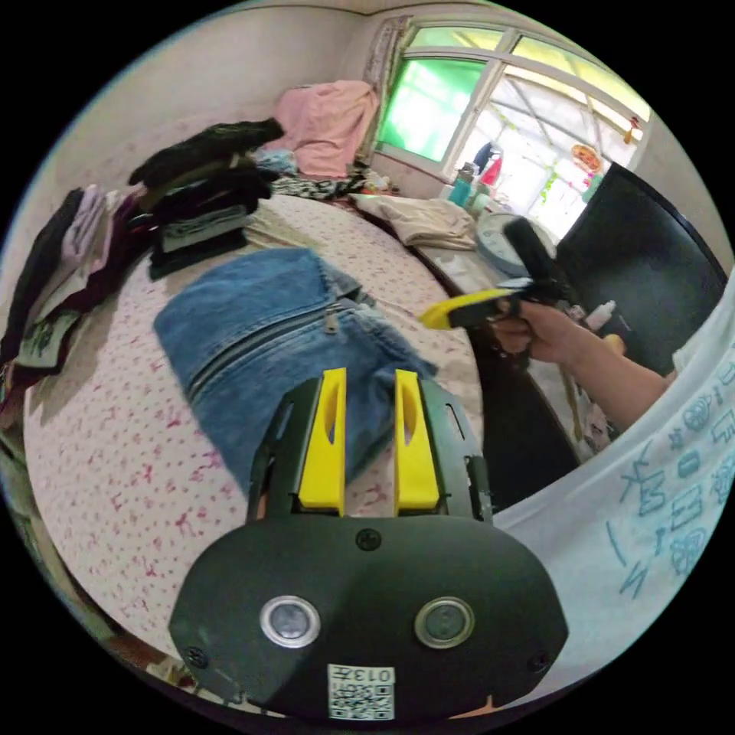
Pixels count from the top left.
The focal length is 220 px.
In this image, which is closer: pixel column 466, row 270 or pixel column 558, row 396?
[A] pixel column 558, row 396 [B] pixel column 466, row 270
A

Is the camera closer to pixel column 432, row 263 than to pixel column 518, row 454?
[A] Yes [B] No
B

So how far away from us is pixel column 366, row 236 in this picture?
[A] 28.2 centimetres [B] 57.4 centimetres [C] 13.9 centimetres
B

Depth to pixel column 344, row 231, please.
[A] 38.6 centimetres [B] 56.2 centimetres
B

